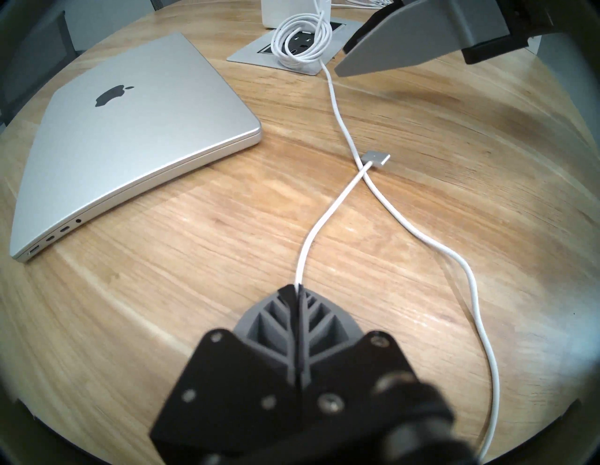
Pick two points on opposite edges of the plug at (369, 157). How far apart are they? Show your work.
True span: about 1.9 cm
Edge pixels: (360, 156), (386, 161)
Span in pixels = sqrt((386 - 360)^2 + (161 - 156)^2) = 26 px
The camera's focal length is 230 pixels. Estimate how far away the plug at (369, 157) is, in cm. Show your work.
Distance from the camera = focal length * true span / span in pixels = 230 * 1.9 / 26 = 16.8 cm
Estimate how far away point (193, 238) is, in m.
0.137
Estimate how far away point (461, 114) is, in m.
0.208
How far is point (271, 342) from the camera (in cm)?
8.8
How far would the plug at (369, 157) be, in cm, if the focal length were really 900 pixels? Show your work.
Distance from the camera = focal length * true span / span in pixels = 900 * 1.9 / 26 = 65.8 cm
